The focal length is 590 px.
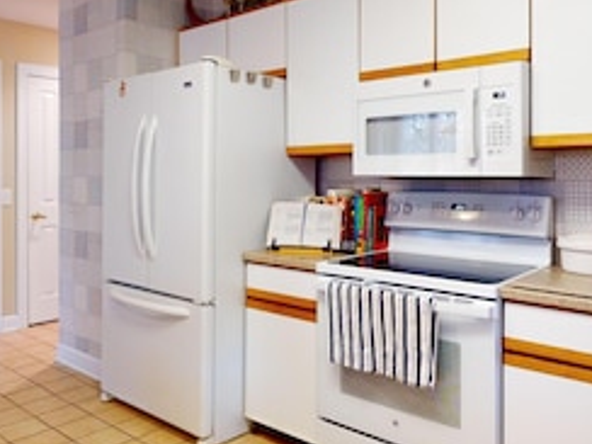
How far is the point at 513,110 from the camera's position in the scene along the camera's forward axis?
2.11m

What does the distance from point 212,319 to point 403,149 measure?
1136mm

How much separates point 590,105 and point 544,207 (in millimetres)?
453

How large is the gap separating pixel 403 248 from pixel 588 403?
110 cm

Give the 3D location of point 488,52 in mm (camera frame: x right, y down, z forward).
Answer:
(721, -631, 2228)

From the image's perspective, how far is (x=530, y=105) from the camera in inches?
84.4

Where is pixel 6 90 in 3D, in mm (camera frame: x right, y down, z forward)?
(-2323, -1041, 4689)

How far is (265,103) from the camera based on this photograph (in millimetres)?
2876

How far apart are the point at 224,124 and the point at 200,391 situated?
1223 millimetres

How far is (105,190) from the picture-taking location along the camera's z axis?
313cm

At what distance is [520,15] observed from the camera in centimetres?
215

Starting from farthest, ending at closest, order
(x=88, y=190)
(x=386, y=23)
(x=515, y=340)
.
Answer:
1. (x=88, y=190)
2. (x=386, y=23)
3. (x=515, y=340)

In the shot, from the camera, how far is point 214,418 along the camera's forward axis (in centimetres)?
267

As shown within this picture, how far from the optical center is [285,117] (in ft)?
9.78

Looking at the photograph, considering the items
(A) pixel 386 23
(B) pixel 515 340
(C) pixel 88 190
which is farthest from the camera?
(C) pixel 88 190

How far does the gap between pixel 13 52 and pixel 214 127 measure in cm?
299

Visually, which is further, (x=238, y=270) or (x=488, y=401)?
(x=238, y=270)

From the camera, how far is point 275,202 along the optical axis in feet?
9.65

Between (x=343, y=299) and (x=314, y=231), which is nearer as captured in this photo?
(x=343, y=299)

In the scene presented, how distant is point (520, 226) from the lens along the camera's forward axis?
2346 millimetres

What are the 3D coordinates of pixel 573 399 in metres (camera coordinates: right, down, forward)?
(0.84, 0.54, 1.77)

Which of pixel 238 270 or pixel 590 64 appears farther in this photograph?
pixel 238 270

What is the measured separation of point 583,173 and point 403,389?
1.10m
